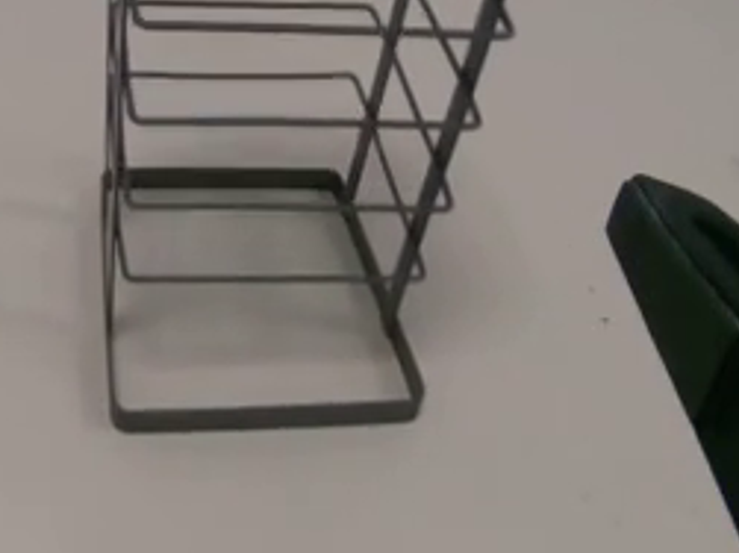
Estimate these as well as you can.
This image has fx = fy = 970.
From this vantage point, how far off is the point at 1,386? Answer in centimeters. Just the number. 33.8
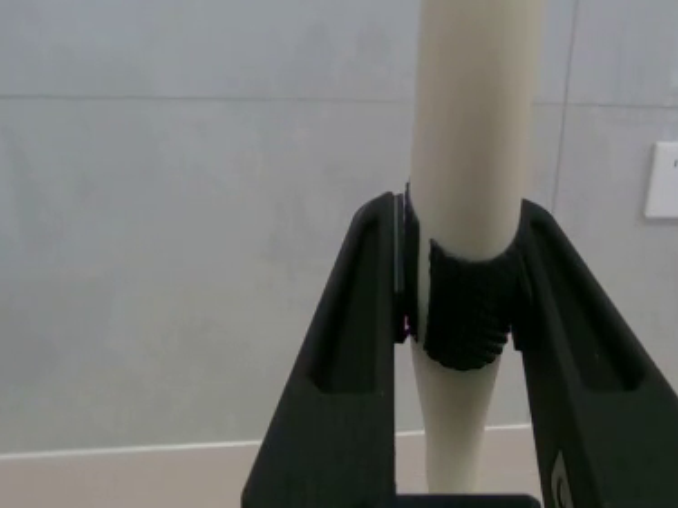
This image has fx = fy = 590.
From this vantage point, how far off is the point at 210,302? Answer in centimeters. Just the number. 64.1
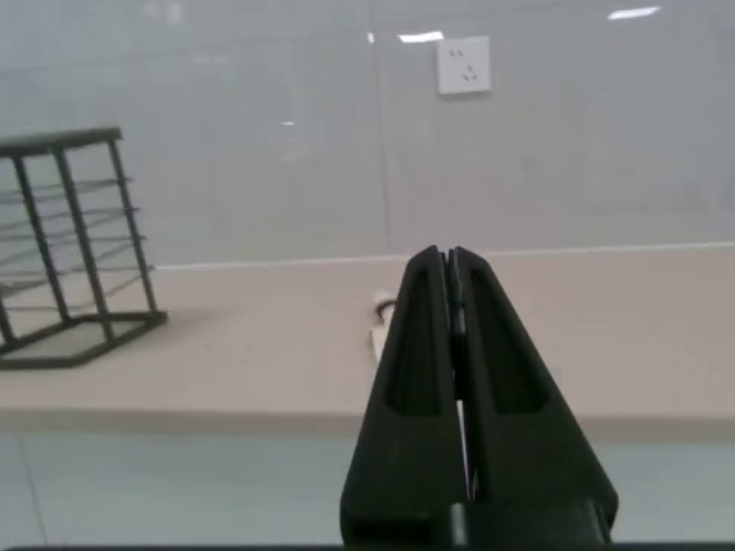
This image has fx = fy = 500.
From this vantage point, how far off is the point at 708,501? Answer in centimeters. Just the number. 30.8
